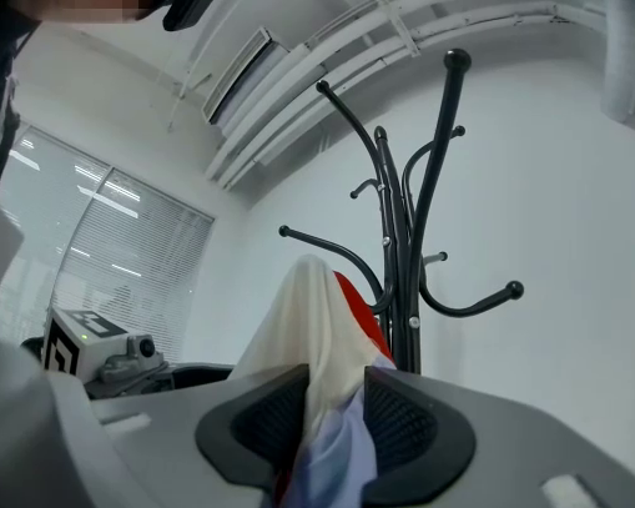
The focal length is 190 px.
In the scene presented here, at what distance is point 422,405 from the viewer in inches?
2.06

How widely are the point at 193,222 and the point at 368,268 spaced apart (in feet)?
6.142

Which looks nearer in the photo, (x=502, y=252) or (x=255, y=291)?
(x=502, y=252)

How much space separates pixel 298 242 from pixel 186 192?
4.482ft

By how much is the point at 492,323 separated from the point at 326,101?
150.4 centimetres

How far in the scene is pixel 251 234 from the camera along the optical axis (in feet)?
5.669

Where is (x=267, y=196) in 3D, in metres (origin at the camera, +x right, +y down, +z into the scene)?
(-0.490, -0.563, 1.824)

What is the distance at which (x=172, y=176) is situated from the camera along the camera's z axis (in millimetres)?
1545

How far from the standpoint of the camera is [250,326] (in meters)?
1.134

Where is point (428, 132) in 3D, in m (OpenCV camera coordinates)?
(0.517, -0.603, 0.753)

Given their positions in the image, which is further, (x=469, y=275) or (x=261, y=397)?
(x=469, y=275)

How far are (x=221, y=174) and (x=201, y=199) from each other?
0.332m

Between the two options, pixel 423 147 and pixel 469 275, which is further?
pixel 469 275

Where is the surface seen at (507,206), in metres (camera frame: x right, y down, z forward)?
(0.577, -0.166, 0.416)

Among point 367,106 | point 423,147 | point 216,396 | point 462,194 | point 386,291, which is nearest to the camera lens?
point 216,396

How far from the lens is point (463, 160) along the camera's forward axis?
0.578 metres

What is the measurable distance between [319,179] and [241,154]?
34.06 inches

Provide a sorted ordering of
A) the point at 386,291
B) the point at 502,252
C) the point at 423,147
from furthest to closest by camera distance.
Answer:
the point at 502,252
the point at 423,147
the point at 386,291

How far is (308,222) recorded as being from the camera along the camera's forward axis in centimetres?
111.9

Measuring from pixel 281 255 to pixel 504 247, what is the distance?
1.096 m

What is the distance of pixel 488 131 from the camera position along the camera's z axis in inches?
20.89

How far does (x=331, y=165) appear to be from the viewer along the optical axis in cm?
122.8

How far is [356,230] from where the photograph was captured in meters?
0.828
